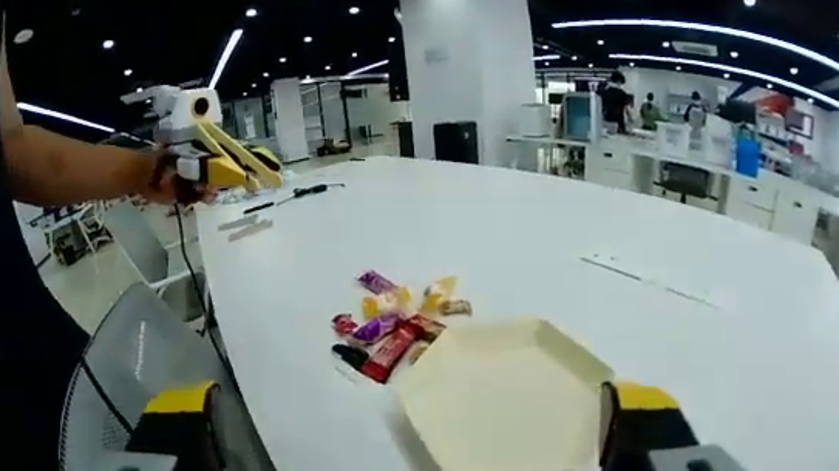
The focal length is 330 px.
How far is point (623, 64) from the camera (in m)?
4.762
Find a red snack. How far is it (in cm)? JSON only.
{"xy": [379, 368], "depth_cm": 34.8}
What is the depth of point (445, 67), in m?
2.853
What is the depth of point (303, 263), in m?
0.650
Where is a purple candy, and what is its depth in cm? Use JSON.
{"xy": [376, 329], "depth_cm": 40.6}
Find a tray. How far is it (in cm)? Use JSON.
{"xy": [499, 399], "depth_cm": 29.5}
